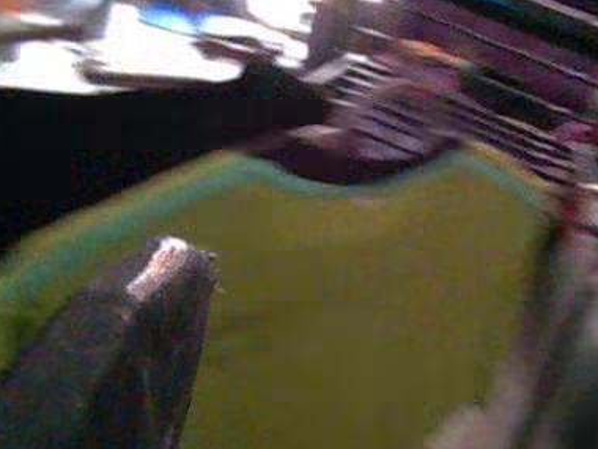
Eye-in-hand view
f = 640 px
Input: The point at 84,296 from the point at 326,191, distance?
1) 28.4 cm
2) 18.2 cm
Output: 1)
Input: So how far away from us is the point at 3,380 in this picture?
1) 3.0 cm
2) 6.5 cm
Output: 2)
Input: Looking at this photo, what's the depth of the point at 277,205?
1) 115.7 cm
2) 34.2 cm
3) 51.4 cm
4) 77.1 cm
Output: 2)
